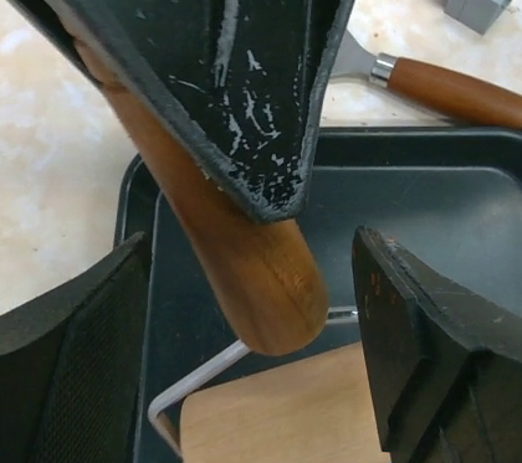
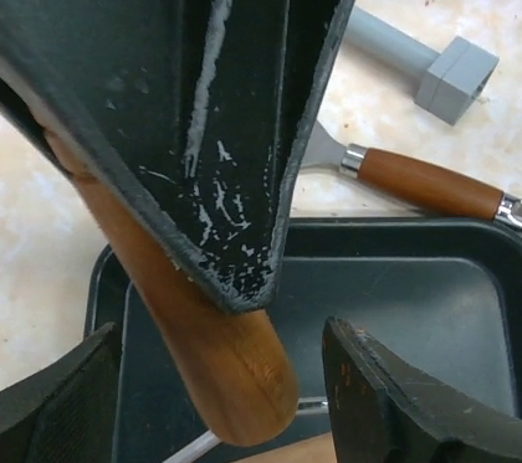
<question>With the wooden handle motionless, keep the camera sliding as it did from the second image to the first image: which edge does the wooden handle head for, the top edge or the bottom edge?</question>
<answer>The top edge.</answer>
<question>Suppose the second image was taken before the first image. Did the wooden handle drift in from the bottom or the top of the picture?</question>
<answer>The bottom.</answer>
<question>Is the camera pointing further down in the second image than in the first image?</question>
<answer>No.</answer>
